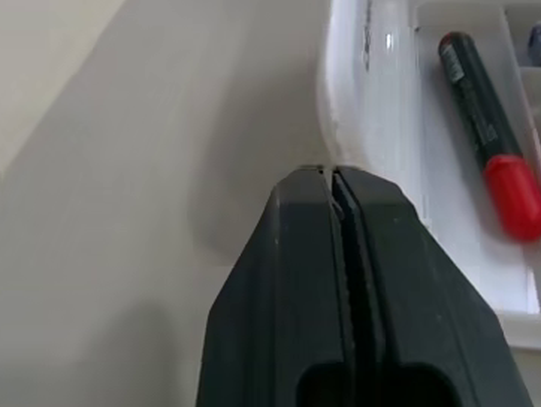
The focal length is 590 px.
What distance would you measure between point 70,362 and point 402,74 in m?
0.16

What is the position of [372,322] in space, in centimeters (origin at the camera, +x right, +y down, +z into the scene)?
(1.1, 1.3, 6.4)

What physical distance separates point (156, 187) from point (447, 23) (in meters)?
0.16

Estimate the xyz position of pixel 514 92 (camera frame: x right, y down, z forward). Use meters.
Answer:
(0.102, -0.047, 0.240)

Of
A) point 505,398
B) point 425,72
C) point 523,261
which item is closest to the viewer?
point 505,398

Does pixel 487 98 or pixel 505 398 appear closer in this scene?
pixel 505 398

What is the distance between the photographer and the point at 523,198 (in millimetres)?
197

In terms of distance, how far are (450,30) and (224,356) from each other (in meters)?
0.25

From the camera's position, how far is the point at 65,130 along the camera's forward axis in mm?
257

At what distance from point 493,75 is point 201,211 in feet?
0.46

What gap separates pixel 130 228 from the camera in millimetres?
217

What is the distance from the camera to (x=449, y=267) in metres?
0.07

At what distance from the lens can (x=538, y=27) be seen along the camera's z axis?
260 mm

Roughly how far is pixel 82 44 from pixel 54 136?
0.07 metres

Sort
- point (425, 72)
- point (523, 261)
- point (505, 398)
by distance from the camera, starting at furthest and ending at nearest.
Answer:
point (425, 72), point (523, 261), point (505, 398)

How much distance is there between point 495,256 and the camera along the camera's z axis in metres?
0.20

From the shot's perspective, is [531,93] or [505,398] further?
[531,93]

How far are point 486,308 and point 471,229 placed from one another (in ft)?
0.47

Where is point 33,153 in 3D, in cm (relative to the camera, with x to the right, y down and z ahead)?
(-9.9, -2.1, 24.9)

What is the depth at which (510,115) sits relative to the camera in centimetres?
23.4

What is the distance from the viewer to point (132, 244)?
0.21 metres

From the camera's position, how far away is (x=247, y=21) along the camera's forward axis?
30.4 centimetres
